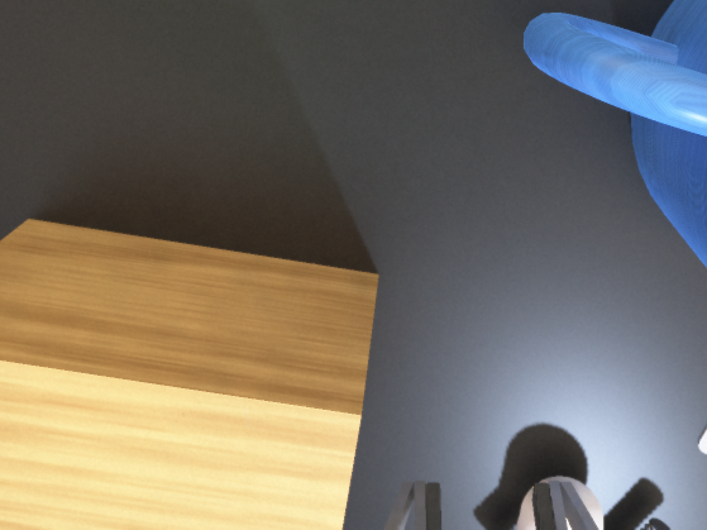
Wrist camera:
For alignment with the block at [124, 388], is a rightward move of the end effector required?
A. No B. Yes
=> A. No
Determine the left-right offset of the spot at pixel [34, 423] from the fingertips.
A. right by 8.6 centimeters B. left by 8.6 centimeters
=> B. left by 8.6 centimeters
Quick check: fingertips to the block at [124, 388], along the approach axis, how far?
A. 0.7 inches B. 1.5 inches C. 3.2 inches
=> B. 1.5 inches
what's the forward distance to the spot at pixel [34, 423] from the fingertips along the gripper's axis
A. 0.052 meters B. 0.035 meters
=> B. 0.035 meters
